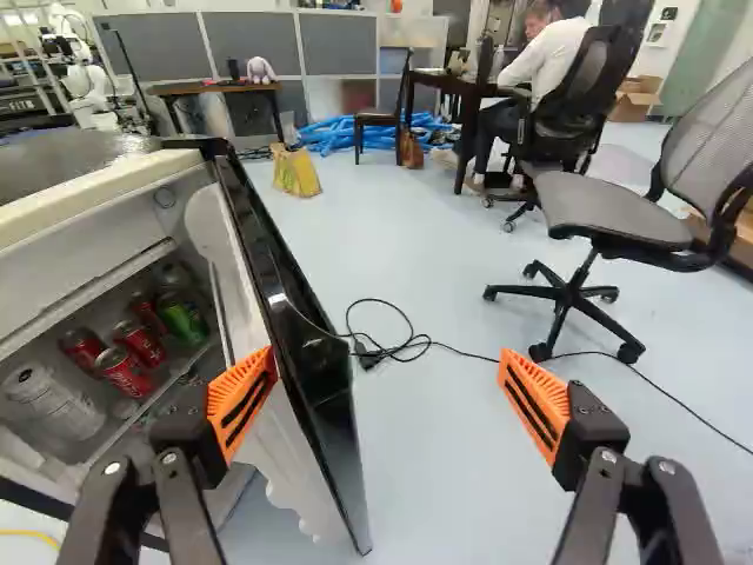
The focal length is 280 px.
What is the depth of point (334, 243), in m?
1.75
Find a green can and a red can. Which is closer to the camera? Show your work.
Green can: at (179, 312), depth ~ 58.6 cm
Red can: at (119, 365), depth ~ 48.5 cm
Compare the depths: 48.5 < 58.6
Closer to the camera: red can
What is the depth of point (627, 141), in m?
3.83
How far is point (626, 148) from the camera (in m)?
3.56
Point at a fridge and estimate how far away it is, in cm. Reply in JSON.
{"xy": [90, 197], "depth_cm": 31.5}
